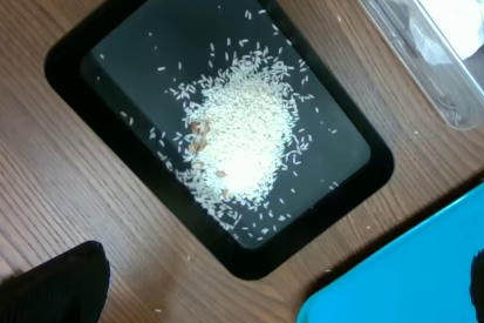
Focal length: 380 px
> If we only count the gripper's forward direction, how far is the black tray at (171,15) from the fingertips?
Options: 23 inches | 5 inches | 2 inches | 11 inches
11 inches
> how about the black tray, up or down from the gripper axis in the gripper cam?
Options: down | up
up
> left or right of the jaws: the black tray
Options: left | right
left
